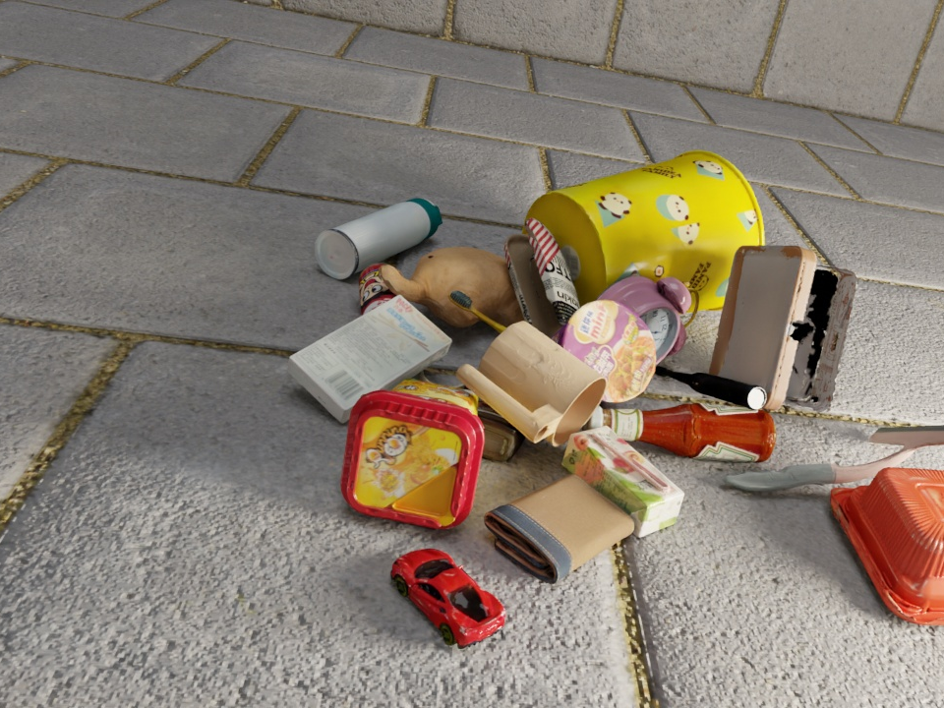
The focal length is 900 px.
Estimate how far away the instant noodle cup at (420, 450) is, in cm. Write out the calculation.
Edge pixels: (343, 459), (482, 459)
True size across the line of sight ≈ 12.5 cm
Size in pixels = 482 − 343 = 139 px
Depth = focal length × true size ÷ size in pixels = 900 × 12.5 ÷ 139 = 80.9 cm
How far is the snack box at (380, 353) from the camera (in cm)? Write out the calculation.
Edge pixels: (309, 393), (425, 315)
True size across the line of sight ≈ 14.7 cm
Size in pixels = √((425 − 309)² + (393 − 315)²) = 140 px
Depth = focal length × true size ÷ size in pixels = 900 × 14.7 ÷ 140 = 94.5 cm
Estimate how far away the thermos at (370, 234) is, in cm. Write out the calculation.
Edge pixels: (316, 263), (441, 215)
True size across the line of sight ≈ 18.6 cm
Size in pixels = √((441 − 316)² + (263 − 215)²) = 134 px
Depth = focal length × true size ÷ size in pixels = 900 × 18.6 ÷ 134 = 124.9 cm
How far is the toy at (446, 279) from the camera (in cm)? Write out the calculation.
Edge pixels: (386, 286), (511, 281)
True size across the line of sight ≈ 15.4 cm
Size in pixels = √((511 − 386)² + (286 − 281)²) = 125 px
Depth = focal length × true size ÷ size in pixels = 900 × 15.4 ÷ 125 = 110.9 cm
